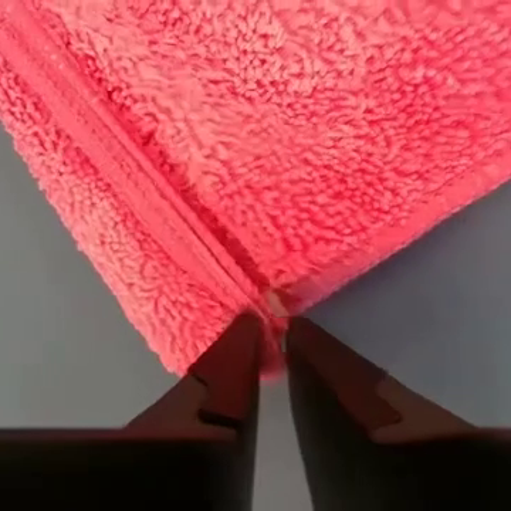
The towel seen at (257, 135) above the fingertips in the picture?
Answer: yes
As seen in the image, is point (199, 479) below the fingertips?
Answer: yes
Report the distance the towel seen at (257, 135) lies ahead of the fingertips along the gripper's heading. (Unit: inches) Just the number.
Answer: 0.7
